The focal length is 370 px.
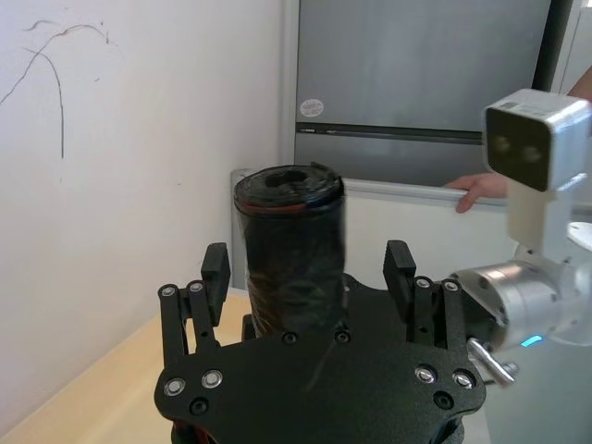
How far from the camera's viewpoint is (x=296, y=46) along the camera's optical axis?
93.5 centimetres

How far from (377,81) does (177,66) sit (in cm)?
52.5

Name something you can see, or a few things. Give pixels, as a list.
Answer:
- roll (291, 251)

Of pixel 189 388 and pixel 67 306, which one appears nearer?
pixel 189 388

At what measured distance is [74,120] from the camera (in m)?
0.42

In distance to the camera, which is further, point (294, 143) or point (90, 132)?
point (294, 143)

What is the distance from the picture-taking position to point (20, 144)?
0.36 meters

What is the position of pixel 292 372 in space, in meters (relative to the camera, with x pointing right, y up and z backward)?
(-0.001, -0.042, -0.104)

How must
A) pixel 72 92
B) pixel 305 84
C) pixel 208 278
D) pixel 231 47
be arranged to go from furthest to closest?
pixel 305 84 → pixel 231 47 → pixel 72 92 → pixel 208 278

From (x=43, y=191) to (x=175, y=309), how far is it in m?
0.34

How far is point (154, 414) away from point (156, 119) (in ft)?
1.33

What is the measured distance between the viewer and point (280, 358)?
0.356ft

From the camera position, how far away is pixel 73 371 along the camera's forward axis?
45.6 centimetres

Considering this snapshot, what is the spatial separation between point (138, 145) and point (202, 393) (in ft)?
1.60

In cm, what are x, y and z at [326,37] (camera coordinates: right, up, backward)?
(7.6, 47.3, -90.9)

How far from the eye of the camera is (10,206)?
361 millimetres

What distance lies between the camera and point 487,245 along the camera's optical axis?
2.103 ft

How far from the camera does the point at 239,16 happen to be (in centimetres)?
72.3
